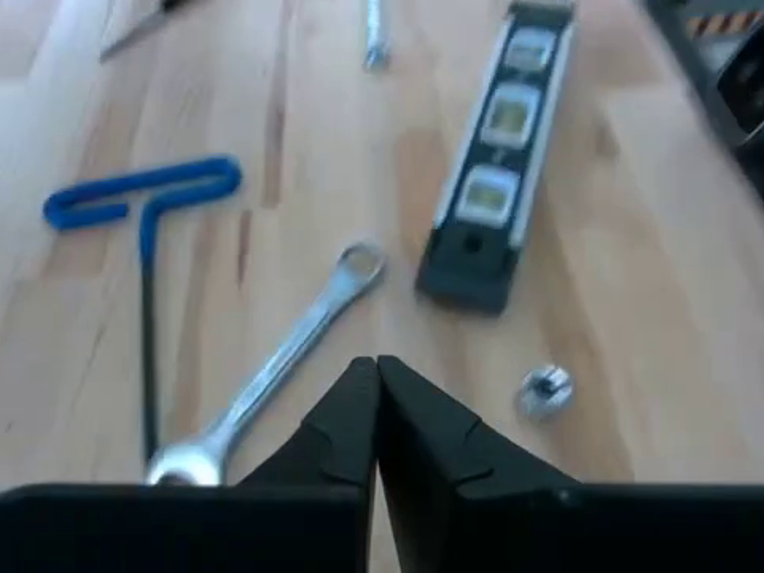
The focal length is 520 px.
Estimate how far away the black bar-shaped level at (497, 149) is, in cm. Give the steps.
Actual size ≈ 3.9 cm
Edges: (466, 140), (543, 163)
Apparent size = √((543 - 466)² + (163 - 140)²) = 80 px
Distance = focal length · actual size / apparent size = 520 · 3.9 / 80 = 25.4 cm
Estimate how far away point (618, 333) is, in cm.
21.5
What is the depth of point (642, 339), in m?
0.213
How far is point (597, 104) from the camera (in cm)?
28.7
